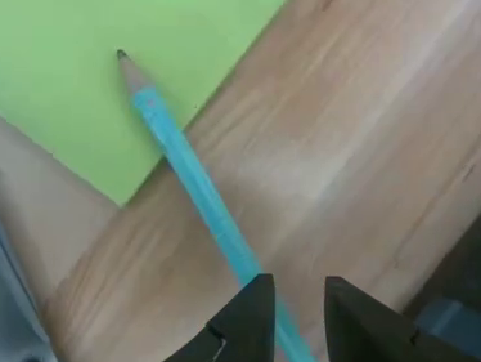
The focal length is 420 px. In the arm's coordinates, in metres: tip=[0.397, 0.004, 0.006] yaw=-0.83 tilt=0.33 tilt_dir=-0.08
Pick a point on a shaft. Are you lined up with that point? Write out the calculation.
Shaft: pixel (232, 244)
Where the gripper would land: (278, 269)
Offset right in the picture: about -0.015 m
Offset up in the picture: about 0.010 m
Picture right, in the arm's axes = (cos(yaw), sin(yaw)) = (cos(-0.83), sin(-0.83)) = (0.675, -0.738)
Picture up, in the arm's axes = (-sin(yaw), cos(yaw)) = (0.738, 0.675)
Move = offset right * picture right + offset up * picture up = -0.015 * (0.675, -0.738) + 0.010 * (0.738, 0.675) = (-0.003, 0.018) m
New position = tip + move = (0.397, 0.004) + (-0.003, 0.018) = (0.394, 0.022) m
Length of the move = sqrt((-0.003)^2 + 0.018^2) = 0.018 m
Lined up (within 0.02 m)? 0.018 < 0.02, so yes
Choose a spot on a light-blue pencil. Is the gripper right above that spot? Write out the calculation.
Light-blue pencil: pixel (194, 178)
Where the gripper would land: (278, 269)
Offset right in the picture: about -0.025 m
Offset up in the picture: about 0.029 m
Picture right, in the arm's axes = (cos(yaw), sin(yaw)) = (cos(-0.83), sin(-0.83)) = (0.675, -0.738)
Picture up, in the arm's axes = (-sin(yaw), cos(yaw)) = (0.738, 0.675)
Move = offset right * picture right + offset up * picture up = -0.025 * (0.675, -0.738) + 0.029 * (0.738, 0.675) = (0.005, 0.038) m
New position = tip + move = (0.397, 0.004) + (0.005, 0.038) = (0.402, 0.042) m
Length of the move = sqrt(0.005^2 + 0.038^2) = 0.038 m
Lined up (within 0.02 m)? 0.038 >= 0.02, so no
